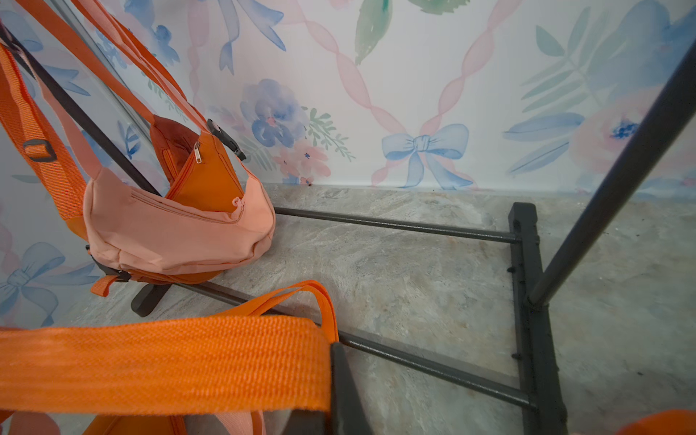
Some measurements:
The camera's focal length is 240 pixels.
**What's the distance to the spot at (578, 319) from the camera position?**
0.271 m

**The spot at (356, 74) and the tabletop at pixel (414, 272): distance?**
0.306 m

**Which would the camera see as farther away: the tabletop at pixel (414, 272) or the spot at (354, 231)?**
the spot at (354, 231)

